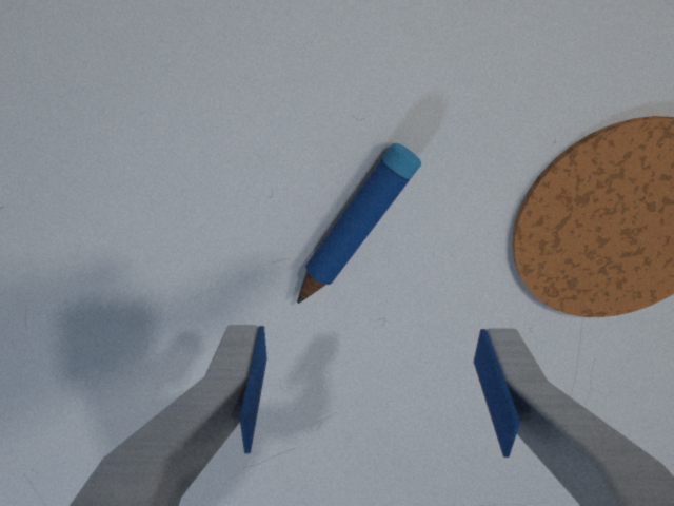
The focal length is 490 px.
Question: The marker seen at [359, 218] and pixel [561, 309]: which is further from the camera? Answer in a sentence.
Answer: Pixel [561, 309] is more distant.

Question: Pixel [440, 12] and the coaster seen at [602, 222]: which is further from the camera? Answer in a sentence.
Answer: The coaster seen at [602, 222] is more distant.

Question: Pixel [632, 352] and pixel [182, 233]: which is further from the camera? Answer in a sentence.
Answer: Pixel [632, 352] is more distant.

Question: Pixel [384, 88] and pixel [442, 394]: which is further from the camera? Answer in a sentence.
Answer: Pixel [442, 394] is more distant.

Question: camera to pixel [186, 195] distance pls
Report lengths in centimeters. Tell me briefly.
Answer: About 21.6 cm.

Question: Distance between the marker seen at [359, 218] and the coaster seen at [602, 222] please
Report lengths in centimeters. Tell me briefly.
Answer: Somewhere around 11.2 cm.

